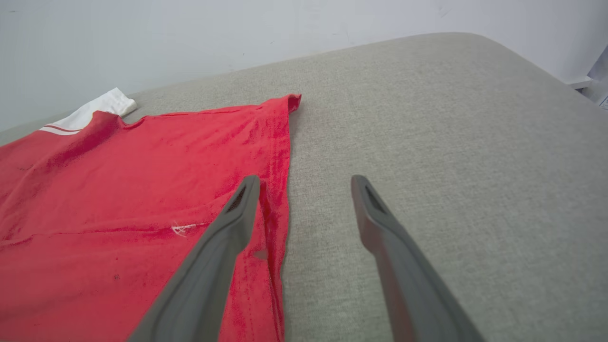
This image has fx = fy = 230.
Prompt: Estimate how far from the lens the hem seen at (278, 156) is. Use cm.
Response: about 20.5 centimeters

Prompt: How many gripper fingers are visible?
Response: Two

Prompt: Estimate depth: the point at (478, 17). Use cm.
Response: about 48.3 centimeters

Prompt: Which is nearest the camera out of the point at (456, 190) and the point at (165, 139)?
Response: the point at (456, 190)

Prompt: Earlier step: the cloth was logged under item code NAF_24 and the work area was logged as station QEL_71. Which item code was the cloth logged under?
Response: NAF_24

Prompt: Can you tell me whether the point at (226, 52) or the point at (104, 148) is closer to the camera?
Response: the point at (104, 148)

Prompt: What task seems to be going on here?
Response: The gripper seems to be handling or folding a red cloth on a grey surface.

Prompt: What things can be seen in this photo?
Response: A red cloth, a bit of white fabric, a grey surface, a pale wall and two gripper fingers.

